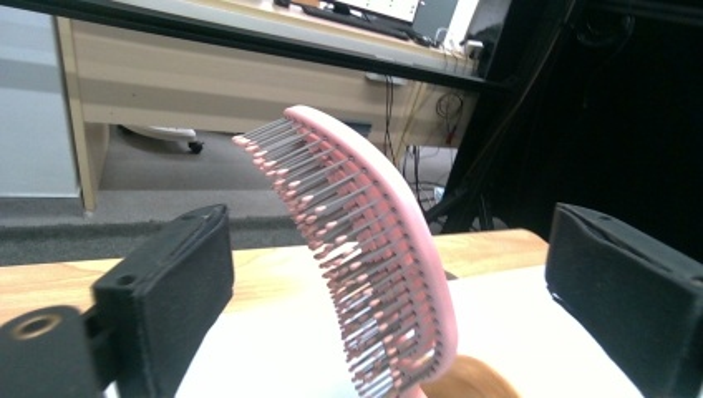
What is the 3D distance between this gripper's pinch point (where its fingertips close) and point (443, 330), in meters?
0.041

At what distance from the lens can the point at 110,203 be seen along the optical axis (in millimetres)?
1307

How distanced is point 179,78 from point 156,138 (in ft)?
2.225

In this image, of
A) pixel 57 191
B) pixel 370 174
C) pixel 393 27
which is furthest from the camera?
pixel 393 27

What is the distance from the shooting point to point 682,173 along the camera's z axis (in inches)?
39.63

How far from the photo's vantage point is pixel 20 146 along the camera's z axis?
1020mm

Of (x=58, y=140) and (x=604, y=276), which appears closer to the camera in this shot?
(x=604, y=276)

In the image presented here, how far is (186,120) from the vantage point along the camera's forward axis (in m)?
1.215

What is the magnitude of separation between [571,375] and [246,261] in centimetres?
31.9

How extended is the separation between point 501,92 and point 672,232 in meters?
0.656

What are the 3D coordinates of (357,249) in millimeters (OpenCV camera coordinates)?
(2, 16, 117)

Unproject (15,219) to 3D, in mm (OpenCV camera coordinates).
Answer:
(-1061, 64, 1127)

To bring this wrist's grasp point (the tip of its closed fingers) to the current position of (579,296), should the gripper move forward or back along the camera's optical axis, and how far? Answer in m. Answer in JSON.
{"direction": "back", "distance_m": 0.031}

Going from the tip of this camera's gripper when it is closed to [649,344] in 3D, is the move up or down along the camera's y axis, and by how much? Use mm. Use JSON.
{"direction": "down", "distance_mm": 19}

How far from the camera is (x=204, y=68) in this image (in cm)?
114.6

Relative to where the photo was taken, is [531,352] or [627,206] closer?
[531,352]

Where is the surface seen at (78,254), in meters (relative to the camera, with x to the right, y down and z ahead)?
(-0.828, 0.167, 1.080)

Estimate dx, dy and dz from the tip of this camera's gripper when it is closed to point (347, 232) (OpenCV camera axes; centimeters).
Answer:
(-1.1, 0.3, 0.2)

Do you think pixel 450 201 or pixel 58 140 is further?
pixel 450 201

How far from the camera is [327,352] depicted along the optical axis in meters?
0.274

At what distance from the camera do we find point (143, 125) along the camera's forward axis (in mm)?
1168

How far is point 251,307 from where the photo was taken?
29.4 cm

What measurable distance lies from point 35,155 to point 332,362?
4.021 ft

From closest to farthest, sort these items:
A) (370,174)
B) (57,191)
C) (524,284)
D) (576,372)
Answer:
(370,174) → (576,372) → (524,284) → (57,191)

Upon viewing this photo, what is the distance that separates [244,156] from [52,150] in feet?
2.821

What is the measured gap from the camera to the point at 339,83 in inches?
53.32

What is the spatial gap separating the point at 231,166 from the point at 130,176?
0.430 meters
